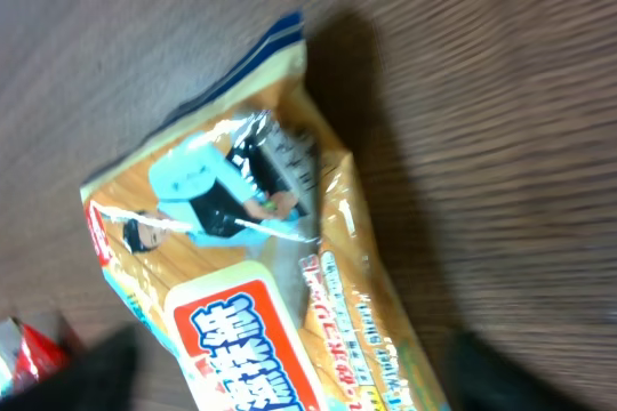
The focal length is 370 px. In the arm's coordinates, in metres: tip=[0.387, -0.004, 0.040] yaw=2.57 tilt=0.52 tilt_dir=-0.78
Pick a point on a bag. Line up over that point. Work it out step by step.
Bag: at (227, 216)
Spot straight below the gripper: (340, 286)
Error right in the picture ≈ -0.040 m
Error up in the picture ≈ 0.018 m
Picture right, in the arm's axes = (cos(yaw), sin(yaw)) = (cos(2.57), sin(2.57)) = (-0.841, 0.541)
Picture up, in the arm's axes = (-sin(yaw), cos(yaw)) = (-0.541, -0.841)
Move = error right × picture right + error up × picture up = -0.040 × (-0.841, 0.541) + 0.018 × (-0.541, -0.841) = (0.024, -0.037) m
Goal = tip + move = (0.387, -0.004) + (0.024, -0.037) = (0.411, -0.041) m
Distance to move = √(0.024² + (-0.037)²) = 0.044 m
Lined up before the move (within 0.02 m)? 0.044 ≥ 0.02, so no
